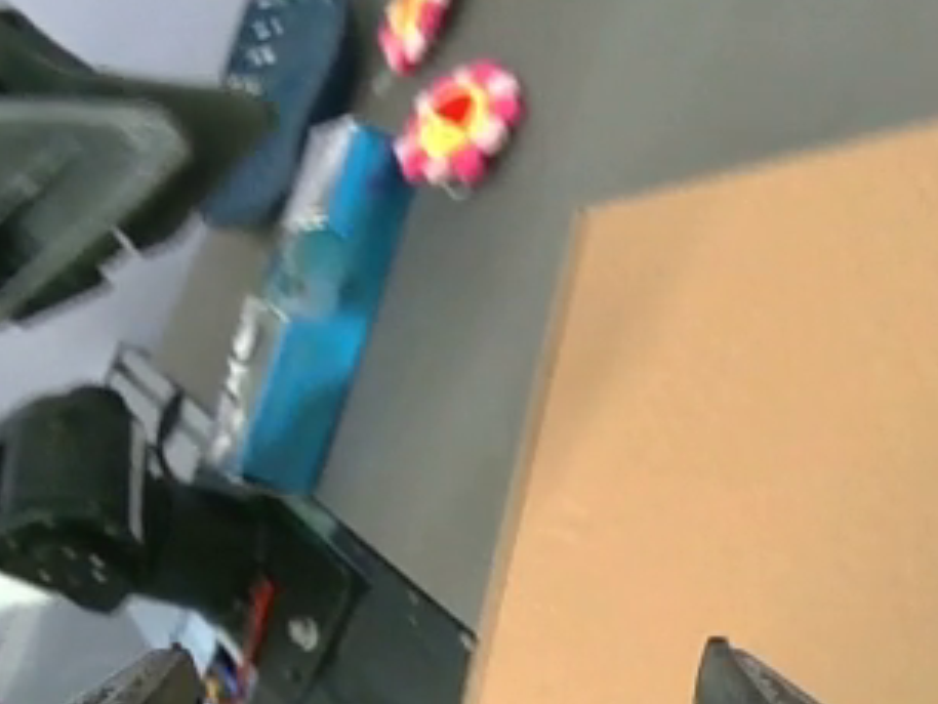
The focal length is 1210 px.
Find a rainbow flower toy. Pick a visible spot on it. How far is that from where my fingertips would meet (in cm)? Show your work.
Where the fingertips would meet: pixel (446, 669), depth: about 14.9 cm
Rainbow flower toy: pixel (453, 139), depth: about 56.2 cm
Ahead = object depth - fingertip depth = 56.2 - 14.9 = 41.3 cm
Right of the fingertips: about -0.7 cm
Down from the fingertips: about -19.1 cm
Distance = sqrt(ahead^2 + right^2 + down^2) = sqrt(41.3^2 + (-0.7)^2 + (-19.1)^2) = 45.5 cm
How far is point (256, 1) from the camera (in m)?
0.770
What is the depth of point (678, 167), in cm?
46.9
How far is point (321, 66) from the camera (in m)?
0.680
